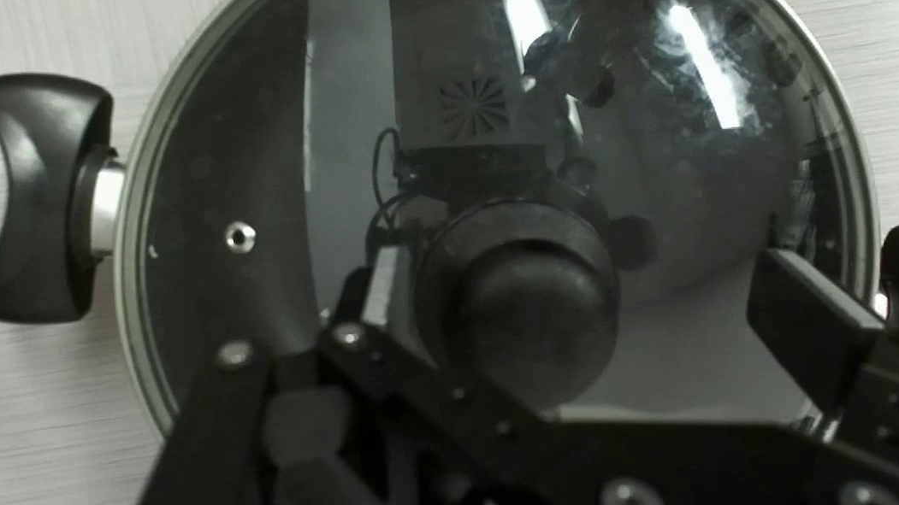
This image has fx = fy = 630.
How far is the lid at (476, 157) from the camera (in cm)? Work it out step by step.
Real size ~ 22.7 cm
Endpoints: (133, 162), (862, 152)
Size in pixels = sqrt((862 - 133)**2 + (162 - 152)**2) = 729 px
Distance = focal length * real size / size in pixels = 630 * 22.7 / 729 = 19.6 cm
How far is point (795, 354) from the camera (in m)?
0.141
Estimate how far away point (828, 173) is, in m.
0.199
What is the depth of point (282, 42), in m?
0.191
